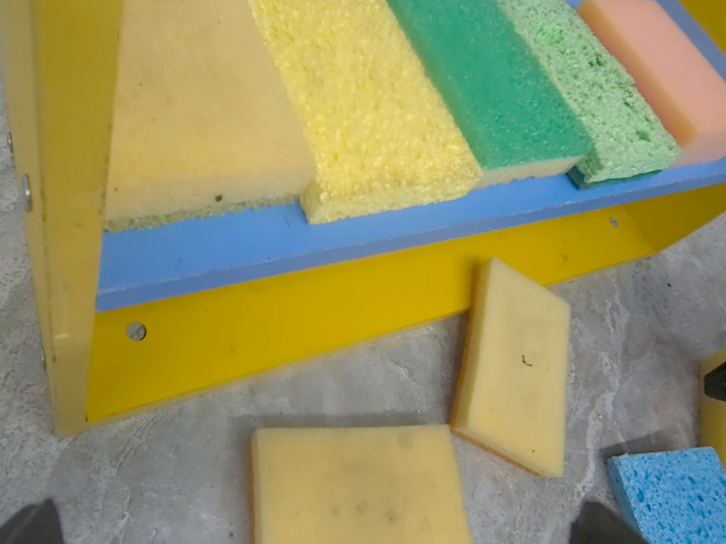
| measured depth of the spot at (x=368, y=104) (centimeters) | 20.3 |
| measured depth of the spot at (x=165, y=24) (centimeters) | 16.8 |
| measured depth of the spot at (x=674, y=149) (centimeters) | 28.1 |
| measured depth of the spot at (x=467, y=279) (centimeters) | 39.2 |
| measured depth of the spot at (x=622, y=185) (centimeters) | 28.3 |
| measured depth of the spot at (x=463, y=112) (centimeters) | 22.0 |
